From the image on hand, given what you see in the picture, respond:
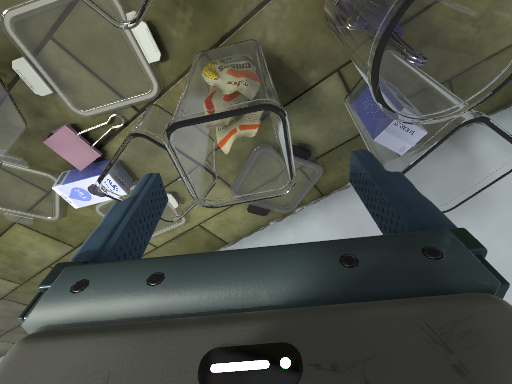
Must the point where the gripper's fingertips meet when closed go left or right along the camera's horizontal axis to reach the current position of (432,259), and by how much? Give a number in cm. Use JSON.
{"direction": "right", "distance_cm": 4.3}

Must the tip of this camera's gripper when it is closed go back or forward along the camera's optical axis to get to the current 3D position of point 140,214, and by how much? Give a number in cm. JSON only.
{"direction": "back", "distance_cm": 3.3}

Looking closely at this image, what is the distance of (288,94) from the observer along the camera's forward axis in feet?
1.06

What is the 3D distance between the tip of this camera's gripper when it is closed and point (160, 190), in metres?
0.06

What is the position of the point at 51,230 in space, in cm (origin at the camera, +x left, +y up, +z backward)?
(35.3, -6.6, -47.3)

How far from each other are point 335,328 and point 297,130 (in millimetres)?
327

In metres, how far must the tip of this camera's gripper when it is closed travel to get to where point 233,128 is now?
0.11

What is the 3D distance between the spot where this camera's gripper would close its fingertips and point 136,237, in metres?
0.07

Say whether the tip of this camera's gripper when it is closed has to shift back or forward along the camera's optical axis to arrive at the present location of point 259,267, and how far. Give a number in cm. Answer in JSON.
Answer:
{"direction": "back", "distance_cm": 9.2}

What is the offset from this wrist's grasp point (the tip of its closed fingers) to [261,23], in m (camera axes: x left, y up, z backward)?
(-0.006, 0.157, -0.106)

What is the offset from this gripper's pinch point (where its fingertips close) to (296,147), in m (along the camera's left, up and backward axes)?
(-0.054, 0.050, -0.200)

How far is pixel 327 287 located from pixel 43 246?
605 millimetres

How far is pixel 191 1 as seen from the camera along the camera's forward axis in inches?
9.97

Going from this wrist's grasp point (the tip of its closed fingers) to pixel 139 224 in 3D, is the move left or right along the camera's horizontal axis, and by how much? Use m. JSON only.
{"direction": "left", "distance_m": 0.055}

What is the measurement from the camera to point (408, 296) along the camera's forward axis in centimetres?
6.1

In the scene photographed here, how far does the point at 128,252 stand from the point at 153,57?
230 millimetres

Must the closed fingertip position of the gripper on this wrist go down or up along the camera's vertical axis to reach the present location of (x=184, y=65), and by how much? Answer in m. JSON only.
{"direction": "up", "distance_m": 0.126}

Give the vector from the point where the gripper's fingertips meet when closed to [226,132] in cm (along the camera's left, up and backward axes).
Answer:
(2.8, 4.8, -9.8)

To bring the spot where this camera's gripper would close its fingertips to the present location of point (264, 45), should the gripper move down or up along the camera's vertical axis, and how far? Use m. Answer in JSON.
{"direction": "up", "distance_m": 0.143}

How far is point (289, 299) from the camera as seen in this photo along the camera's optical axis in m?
0.06
